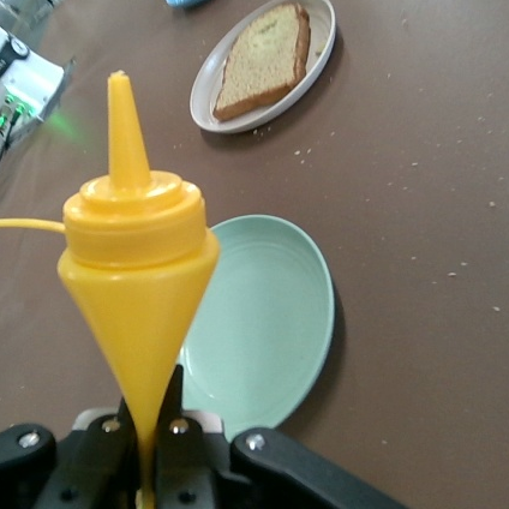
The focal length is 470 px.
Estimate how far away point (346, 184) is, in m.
0.399
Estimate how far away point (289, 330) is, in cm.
35.8
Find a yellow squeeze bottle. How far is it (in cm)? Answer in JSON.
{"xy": [137, 262], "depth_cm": 10.9}
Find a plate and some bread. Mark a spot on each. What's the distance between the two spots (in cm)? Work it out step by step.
Plate: at (319, 7), depth ≈ 51.4 cm
Bread: at (265, 61), depth ≈ 52.9 cm
Difference in the image plane ≈ 8.1 cm
Depth difference = 52.9 − 51.4 = 1.5 cm
Total distance = √(difference in the image plane² + depth difference²) = √(8.1² + 1.5²) = 8.2 cm
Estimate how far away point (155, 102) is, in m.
0.719
